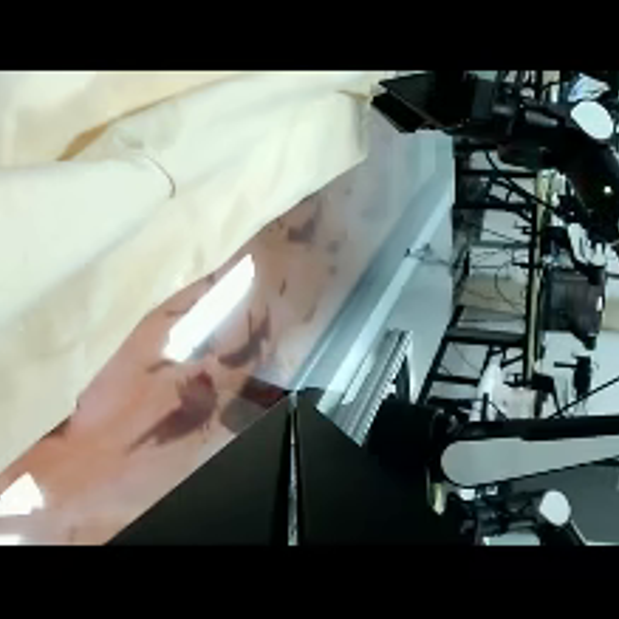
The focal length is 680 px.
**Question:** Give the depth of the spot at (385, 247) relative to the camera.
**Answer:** The spot at (385, 247) sits about 926 millimetres away.

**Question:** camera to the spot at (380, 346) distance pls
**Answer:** Depth: 910 millimetres.

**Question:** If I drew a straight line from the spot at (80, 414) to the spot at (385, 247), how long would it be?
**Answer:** That's roughly 614 millimetres.

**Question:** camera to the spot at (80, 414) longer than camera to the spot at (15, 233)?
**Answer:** yes

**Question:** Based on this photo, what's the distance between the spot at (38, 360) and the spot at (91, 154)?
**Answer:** 108 millimetres

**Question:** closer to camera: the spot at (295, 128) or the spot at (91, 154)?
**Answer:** Looks like the spot at (91, 154).

